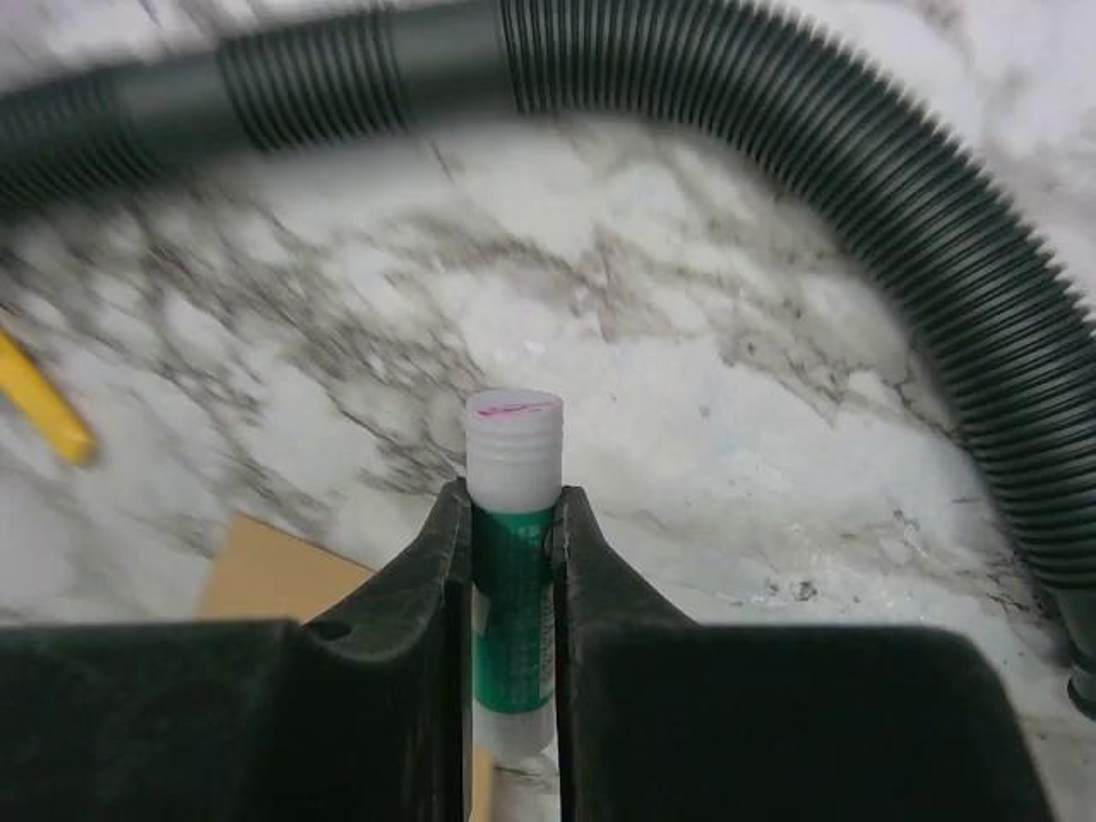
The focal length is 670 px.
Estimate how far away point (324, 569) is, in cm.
26.7
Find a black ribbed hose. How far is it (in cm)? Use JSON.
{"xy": [732, 69], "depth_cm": 22.2}
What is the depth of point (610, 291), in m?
0.261
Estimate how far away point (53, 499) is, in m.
0.287
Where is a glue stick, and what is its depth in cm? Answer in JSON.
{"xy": [511, 427], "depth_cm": 12.7}
